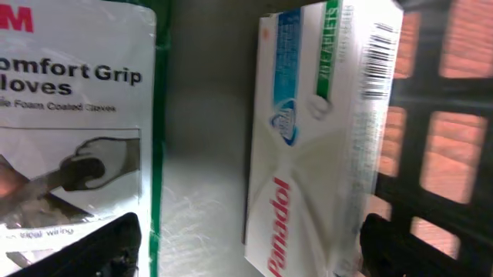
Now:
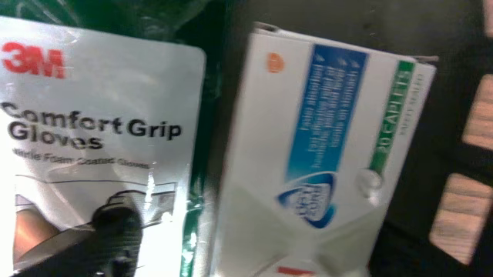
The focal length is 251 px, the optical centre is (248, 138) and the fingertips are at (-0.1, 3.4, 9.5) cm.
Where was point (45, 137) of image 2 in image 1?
[15, 85]
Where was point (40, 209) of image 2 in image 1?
[9, 159]
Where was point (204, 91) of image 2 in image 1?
[157, 43]
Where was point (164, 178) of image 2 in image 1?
[129, 123]
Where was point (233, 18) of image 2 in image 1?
out of view
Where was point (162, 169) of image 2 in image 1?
[127, 114]
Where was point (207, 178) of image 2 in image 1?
[166, 123]
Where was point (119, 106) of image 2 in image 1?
[84, 54]
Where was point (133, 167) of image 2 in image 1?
[101, 111]
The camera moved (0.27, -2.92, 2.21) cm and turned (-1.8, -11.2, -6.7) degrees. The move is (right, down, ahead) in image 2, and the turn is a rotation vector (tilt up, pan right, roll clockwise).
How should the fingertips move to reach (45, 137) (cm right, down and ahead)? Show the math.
Same point in image 1: (15, 85)
Lens distortion: small
With the camera's turn undone = (15, 85) rotated by (1.8, 11.2, 6.7) degrees = (98, 64)
Parallax in y = 64 - 137 = -73 px
Pixels from centre = 64 - 138 = -74 px
Depth = (focal length * move down - pixels from centre * move ahead) / parallax = (251 * (-2.92) - (-74) * 2.21) / (-73) = (-732.92 - (-163.54)) / (-73) = -569.38 / (-73) = 7.8 cm
Right of the camera = (x - centre x) * depth / focal length = (45 - 248) * 7.8 / 251 = -6.3 cm
Down from the camera = (y - centre y) * depth / focal length = (137 - 138) * 7.8 / 251 = 0.0 cm
Offset = (right, down, depth) - fingertips = (-6.3, 0.0, 7.8) - (-0.1, 3.4, 9.5) = (-6.2, -3.4, -1.7) cm
Is that point where the fingertips would close? no
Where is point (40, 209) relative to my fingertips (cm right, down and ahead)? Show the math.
Same point in image 1: (9, 159)
Lens distortion: small
With the camera's turn undone = (9, 159) rotated by (1.8, 11.2, 6.7) degrees = (89, 127)
Parallax in y = 127 - 209 = -82 px
Pixels from centre = 127 - 138 = -11 px
Depth = (focal length * move down - pixels from centre * move ahead) / parallax = (251 * (-2.92) - (-11) * 2.21) / (-82) = (-732.92 - (-24.31)) / (-82) = -708.61 / (-82) = 8.6 cm
Right of the camera = (x - centre x) * depth / focal length = (40 - 248) * 8.6 / 251 = -7.1 cm
Down from the camera = (y - centre y) * depth / focal length = (209 - 138) * 8.6 / 251 = 2.4 cm
Offset = (right, down, depth) - fingertips = (-7.1, 2.4, 8.6) - (-0.1, 3.4, 9.5) = (-7.0, -1.0, -0.9) cm
Is that point where the fingertips would close? no
